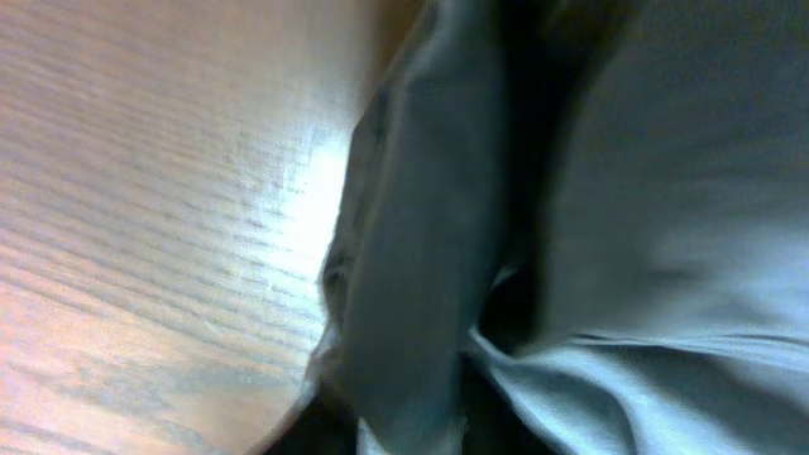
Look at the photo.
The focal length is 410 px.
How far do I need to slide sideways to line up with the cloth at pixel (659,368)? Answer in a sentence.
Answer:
The left/right displacement of the cloth at pixel (659,368) relative to the tool tip is 9 cm right.
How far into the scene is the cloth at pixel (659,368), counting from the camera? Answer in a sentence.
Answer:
From the lens, the cloth at pixel (659,368) is about 14 cm away.
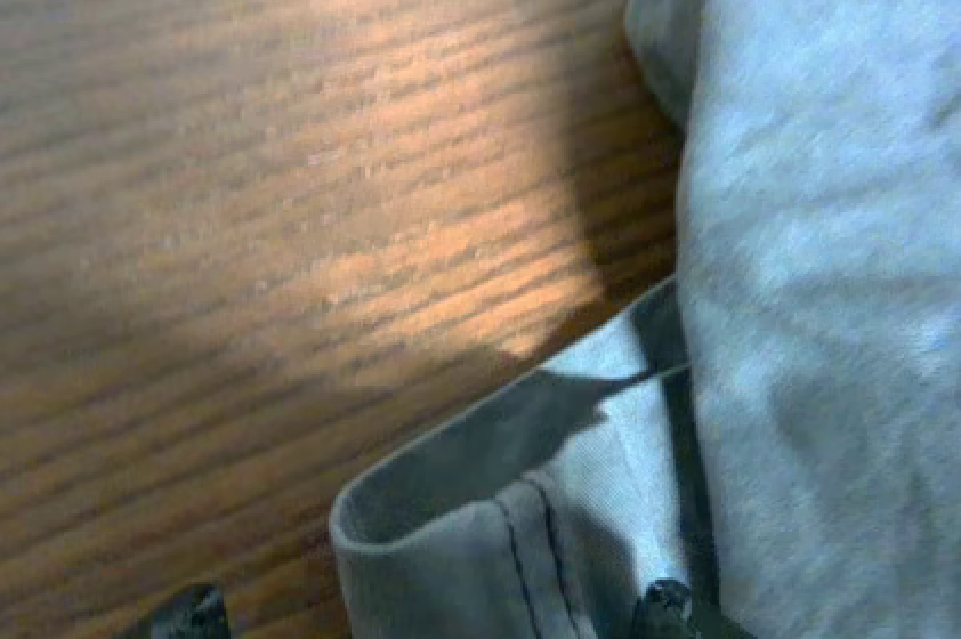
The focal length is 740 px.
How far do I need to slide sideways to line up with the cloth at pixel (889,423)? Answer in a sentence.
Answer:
The left/right displacement of the cloth at pixel (889,423) relative to the tool tip is 6 cm right.
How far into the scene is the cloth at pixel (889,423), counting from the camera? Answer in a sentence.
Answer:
From the lens, the cloth at pixel (889,423) is about 9 cm away.
